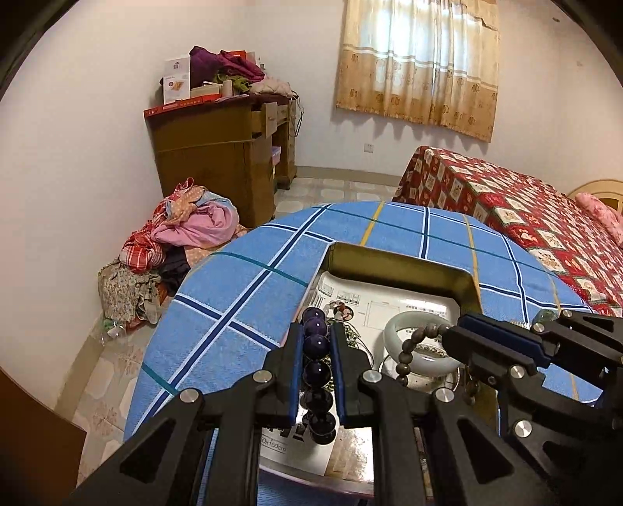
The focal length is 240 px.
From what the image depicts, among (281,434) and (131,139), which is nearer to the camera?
(281,434)

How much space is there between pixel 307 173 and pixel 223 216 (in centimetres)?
134.0

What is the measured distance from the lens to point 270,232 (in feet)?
0.971

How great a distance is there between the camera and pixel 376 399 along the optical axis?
67 millimetres

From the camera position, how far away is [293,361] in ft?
0.283

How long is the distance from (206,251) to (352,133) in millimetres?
1620

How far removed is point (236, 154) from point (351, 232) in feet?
2.930

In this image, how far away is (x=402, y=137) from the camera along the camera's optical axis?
5.887 feet

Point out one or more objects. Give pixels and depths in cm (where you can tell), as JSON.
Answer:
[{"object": "brown bracelet", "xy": [409, 350]}, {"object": "wooden desk", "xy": [226, 156], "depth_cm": 96.2}, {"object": "pale jade bangle", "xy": [393, 331]}, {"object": "dark purple bead bracelet", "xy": [316, 343]}, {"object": "bed", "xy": [526, 210]}, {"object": "open metal tin", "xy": [401, 259], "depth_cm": 21.7}]

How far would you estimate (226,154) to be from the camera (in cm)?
95.4

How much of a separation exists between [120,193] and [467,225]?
48.87 inches

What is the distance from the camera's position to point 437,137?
5.654 ft

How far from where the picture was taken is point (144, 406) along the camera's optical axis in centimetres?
12.0

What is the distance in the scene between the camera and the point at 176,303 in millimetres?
201

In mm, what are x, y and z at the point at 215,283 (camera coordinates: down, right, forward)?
(15, -98, 223)

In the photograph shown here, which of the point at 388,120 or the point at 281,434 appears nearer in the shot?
the point at 281,434

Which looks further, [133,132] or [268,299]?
[133,132]

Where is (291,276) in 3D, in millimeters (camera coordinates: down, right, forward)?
(8, -23, 238)
